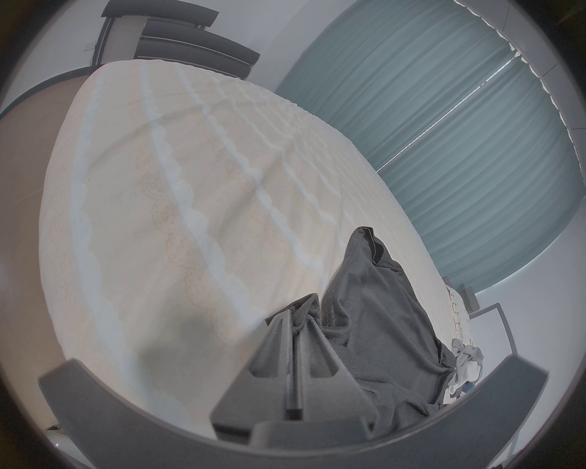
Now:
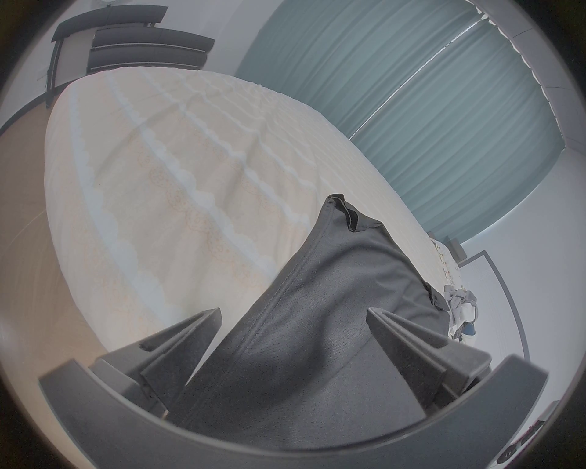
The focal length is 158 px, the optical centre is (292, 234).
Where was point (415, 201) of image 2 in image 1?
[435, 243]
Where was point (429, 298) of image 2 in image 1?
[438, 355]
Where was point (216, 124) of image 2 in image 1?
[237, 134]
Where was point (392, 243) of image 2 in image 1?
[409, 294]
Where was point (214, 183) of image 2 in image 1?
[214, 202]
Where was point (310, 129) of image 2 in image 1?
[340, 156]
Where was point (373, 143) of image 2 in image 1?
[399, 179]
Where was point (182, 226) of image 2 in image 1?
[160, 252]
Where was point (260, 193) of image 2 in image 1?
[269, 223]
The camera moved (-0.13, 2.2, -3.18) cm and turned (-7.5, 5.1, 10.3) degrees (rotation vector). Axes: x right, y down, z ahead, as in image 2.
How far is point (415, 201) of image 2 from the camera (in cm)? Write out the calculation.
Match in image 1: (435, 243)
Lens distortion: too large to triangulate
Estimated depth ≈ 135.3 cm
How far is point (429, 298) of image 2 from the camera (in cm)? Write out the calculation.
Match in image 1: (438, 355)
Lens distortion: too large to triangulate
Estimated depth ≈ 34.9 cm
